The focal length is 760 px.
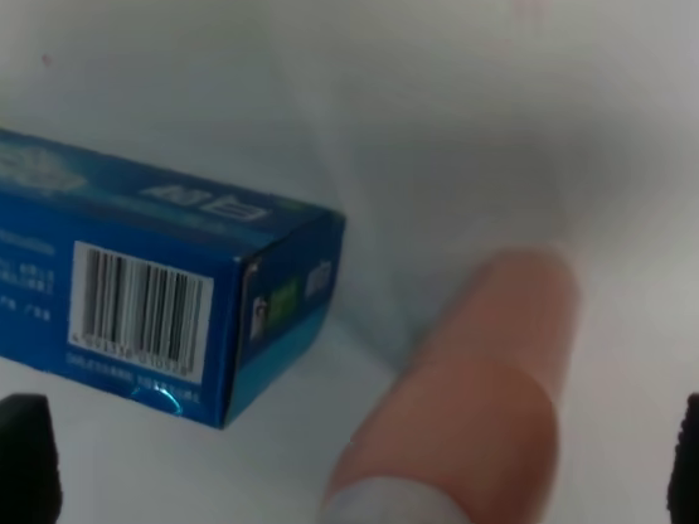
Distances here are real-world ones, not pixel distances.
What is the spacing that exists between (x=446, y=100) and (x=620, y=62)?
1.68 inches

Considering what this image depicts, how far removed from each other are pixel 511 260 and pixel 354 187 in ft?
0.156

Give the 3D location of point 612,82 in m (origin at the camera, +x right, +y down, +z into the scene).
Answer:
(0.064, -0.044, 0.187)

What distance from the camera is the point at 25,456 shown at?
0.107 meters

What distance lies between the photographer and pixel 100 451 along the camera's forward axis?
0.848 feet

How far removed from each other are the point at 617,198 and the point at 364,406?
3.61 inches

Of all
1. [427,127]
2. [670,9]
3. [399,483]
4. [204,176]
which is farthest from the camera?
[204,176]

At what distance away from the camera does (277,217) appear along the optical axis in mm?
199

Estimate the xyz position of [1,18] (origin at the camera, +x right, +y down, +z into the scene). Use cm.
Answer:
(-10.6, -7.5, 23.8)

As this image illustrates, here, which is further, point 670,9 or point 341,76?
point 341,76

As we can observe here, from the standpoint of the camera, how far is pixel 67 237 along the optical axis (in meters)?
0.175

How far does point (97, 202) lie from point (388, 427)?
96 mm

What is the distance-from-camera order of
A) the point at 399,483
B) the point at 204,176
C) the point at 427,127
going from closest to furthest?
1. the point at 399,483
2. the point at 427,127
3. the point at 204,176

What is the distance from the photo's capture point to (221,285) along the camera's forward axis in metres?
0.165

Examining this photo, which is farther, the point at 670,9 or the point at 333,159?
the point at 333,159

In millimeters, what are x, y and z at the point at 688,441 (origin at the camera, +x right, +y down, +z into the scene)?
(53, 28, 121)

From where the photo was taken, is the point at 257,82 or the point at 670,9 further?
the point at 257,82

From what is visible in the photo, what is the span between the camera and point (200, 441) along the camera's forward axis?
24.6cm

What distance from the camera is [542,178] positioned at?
19.6 centimetres

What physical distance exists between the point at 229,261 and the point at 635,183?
0.101 meters

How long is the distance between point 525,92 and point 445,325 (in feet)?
0.212

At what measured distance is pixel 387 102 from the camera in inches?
8.09

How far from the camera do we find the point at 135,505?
259mm
